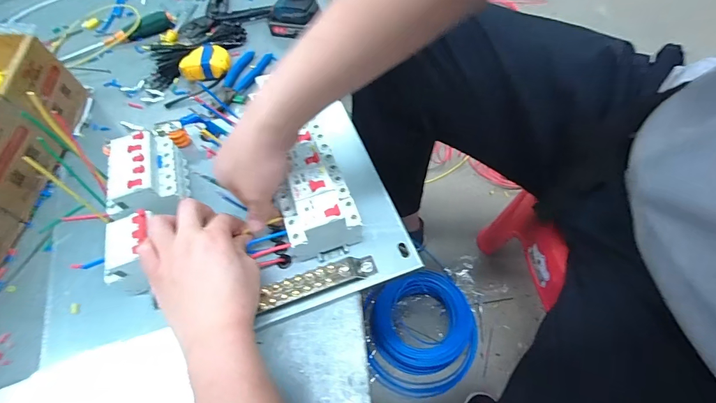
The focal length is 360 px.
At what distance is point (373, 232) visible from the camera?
16.76 inches

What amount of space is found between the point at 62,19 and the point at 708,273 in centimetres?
114.4

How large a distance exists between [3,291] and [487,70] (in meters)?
0.653

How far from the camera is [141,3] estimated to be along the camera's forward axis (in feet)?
2.689

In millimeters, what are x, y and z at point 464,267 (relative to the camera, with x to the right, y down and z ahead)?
(261, 162, 877)

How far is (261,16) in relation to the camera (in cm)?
73.8

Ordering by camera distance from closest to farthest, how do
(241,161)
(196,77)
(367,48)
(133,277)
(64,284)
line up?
1. (367,48)
2. (241,161)
3. (133,277)
4. (64,284)
5. (196,77)

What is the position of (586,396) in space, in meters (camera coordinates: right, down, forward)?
(0.202, 0.172, 0.314)

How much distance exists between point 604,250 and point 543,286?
22.5cm

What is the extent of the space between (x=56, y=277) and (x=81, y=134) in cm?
26.9

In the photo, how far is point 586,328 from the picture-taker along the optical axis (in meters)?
0.353

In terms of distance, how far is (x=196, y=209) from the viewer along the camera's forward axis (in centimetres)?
36.1

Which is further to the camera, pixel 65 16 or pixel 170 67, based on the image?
pixel 65 16

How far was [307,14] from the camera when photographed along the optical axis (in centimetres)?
66.4

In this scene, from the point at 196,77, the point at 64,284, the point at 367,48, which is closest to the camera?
the point at 367,48

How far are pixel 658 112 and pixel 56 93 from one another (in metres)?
0.813

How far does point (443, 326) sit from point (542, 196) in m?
0.417

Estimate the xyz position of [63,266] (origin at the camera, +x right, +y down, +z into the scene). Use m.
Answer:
(-0.358, 0.079, 0.434)

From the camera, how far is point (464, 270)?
87.1 cm

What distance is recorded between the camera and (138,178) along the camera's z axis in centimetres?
40.3

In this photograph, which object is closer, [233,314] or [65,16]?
[233,314]

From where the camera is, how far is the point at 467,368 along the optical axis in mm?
752

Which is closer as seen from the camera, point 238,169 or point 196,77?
point 238,169
